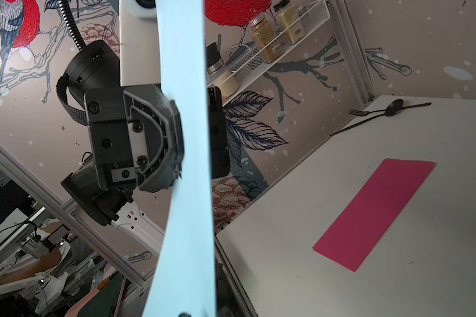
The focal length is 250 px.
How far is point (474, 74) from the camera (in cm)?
61.4
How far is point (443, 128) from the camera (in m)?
0.60
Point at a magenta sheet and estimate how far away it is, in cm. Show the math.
Position in the image: (346, 243)
Edges: (333, 260), (409, 160)
Size in pixels = √((409 − 333)² + (260 − 160)²) = 126 px
Physical size ≈ 29.6 cm
Distance from the camera = focal length × physical size ÷ size in pixels = 250 × 29.6 ÷ 126 = 58.7 cm
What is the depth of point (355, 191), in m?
0.63
